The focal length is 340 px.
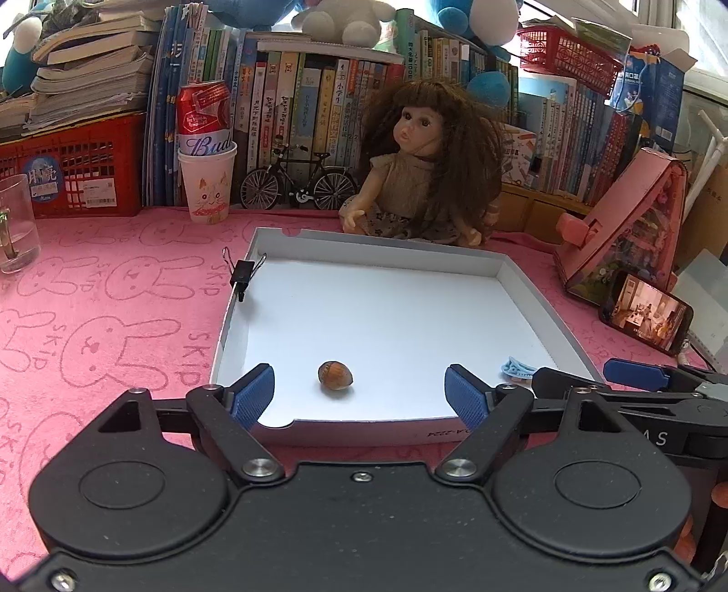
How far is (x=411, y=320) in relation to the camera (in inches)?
12.28

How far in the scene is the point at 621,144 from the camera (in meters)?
0.51

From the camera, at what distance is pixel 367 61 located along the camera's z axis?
40.8 centimetres

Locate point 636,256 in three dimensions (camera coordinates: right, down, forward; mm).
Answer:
(390, -45, 366)

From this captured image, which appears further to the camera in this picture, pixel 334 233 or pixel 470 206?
pixel 470 206

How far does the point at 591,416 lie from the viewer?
7.9cm

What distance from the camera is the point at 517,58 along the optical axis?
51.6 centimetres

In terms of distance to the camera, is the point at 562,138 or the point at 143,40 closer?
the point at 143,40

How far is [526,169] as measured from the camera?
506 mm

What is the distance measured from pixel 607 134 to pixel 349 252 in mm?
603

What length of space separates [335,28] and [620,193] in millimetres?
482

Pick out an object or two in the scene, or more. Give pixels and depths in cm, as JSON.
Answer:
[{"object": "round brown hazelnut", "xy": [335, 375], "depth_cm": 22.2}, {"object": "worktop", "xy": [113, 292], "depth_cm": 26.4}]

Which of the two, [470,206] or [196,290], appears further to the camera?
[470,206]

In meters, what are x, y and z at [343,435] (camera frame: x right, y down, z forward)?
(-0.010, 0.084, 0.180)

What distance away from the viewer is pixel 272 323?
0.892 ft

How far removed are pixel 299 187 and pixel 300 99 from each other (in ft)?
0.43

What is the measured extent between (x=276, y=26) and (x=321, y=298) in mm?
435

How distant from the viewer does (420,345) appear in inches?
11.24
